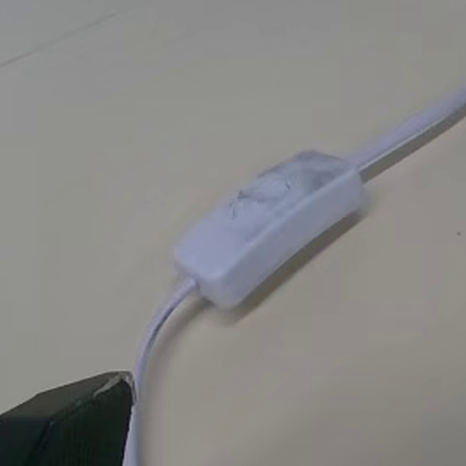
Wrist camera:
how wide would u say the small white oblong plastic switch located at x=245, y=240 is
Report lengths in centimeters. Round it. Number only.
2
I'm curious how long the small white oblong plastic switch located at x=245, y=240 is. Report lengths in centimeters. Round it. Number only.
6
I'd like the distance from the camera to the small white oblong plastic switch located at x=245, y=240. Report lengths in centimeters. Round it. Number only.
19
